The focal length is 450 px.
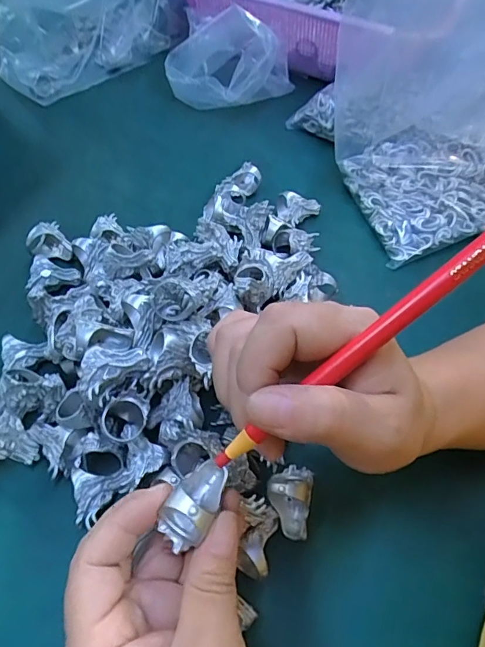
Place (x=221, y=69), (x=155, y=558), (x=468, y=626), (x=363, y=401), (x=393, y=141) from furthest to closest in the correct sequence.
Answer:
(x=221, y=69), (x=393, y=141), (x=468, y=626), (x=155, y=558), (x=363, y=401)

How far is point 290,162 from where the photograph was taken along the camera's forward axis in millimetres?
451

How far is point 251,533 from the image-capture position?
244 mm

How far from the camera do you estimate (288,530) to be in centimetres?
25.9

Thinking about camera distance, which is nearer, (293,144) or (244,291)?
(244,291)

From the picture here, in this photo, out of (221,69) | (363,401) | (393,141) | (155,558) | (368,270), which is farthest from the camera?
(221,69)

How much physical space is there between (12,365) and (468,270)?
0.902 feet

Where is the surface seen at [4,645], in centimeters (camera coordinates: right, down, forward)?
(-12.5, 16.9, 23.2)

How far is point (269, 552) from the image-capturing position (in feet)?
0.844

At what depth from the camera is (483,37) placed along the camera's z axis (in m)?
0.311

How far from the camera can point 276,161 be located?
45.2 centimetres

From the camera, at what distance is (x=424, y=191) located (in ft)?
1.257

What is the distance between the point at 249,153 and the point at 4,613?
41.4 cm

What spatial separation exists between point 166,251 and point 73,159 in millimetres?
172

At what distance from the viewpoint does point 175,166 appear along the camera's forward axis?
0.453m

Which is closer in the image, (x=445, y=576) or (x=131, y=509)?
(x=131, y=509)

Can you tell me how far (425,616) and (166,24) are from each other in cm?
62.0

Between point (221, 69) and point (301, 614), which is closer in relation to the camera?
point (301, 614)

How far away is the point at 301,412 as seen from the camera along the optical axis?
6.31 inches

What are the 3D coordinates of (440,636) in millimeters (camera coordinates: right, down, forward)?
(103, 164, 237)

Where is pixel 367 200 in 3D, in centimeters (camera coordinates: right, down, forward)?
(11.0, -10.8, 40.1)

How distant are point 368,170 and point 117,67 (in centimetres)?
33.1

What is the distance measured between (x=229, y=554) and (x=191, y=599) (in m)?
0.022
